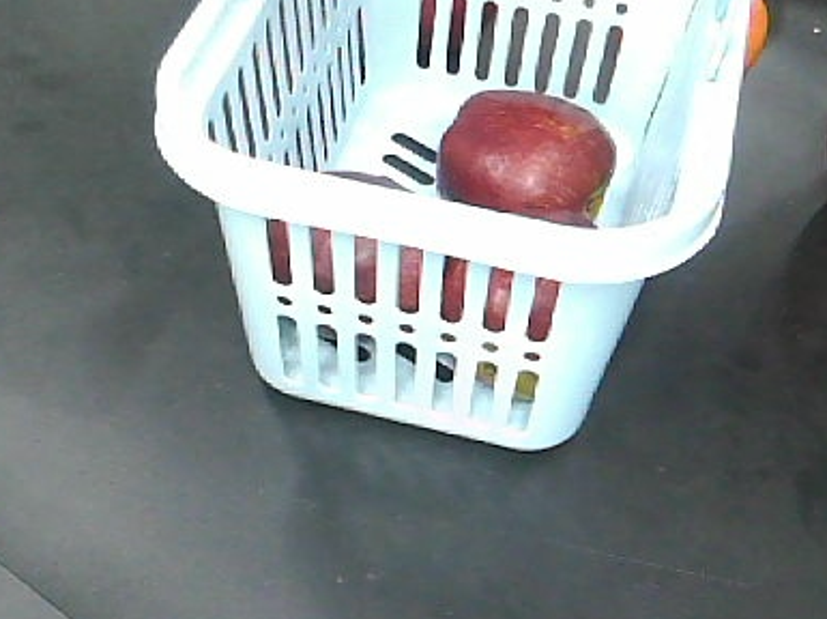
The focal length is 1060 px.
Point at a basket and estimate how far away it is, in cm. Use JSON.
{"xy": [415, 308], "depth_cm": 41.4}
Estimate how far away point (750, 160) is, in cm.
60.0
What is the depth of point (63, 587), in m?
0.420
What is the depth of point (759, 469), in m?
0.476
